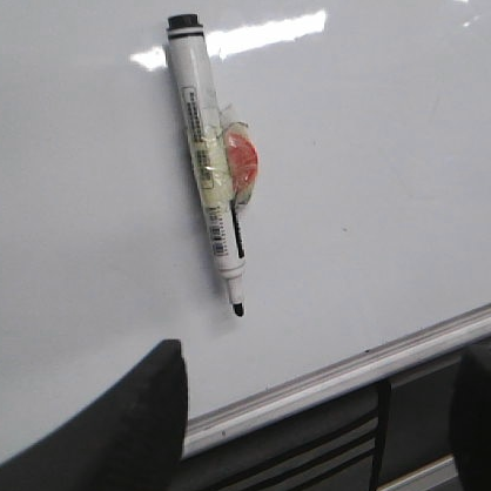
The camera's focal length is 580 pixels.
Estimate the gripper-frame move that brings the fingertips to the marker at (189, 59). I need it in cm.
5.2 left, 4.9 up and 15.0 forward
